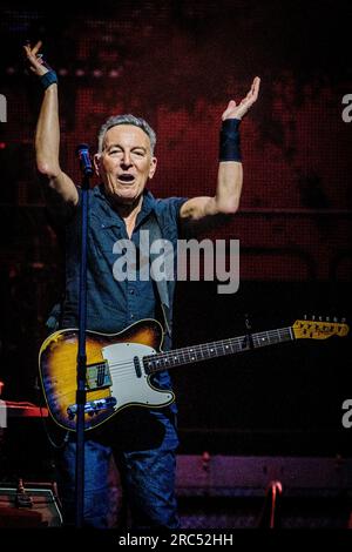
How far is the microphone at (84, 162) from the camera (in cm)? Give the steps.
Edge pixels: (81, 144), (87, 176)
True span across the line of sight: about 13.7 cm
Span in the image = sqrt((87 - 81)^2 + (176 - 144)^2) = 33 px
Focal length: about 1740 px
Distance from the camera = focal length * true span / span in the image = 1740 * 13.7 / 33 = 722.4 cm
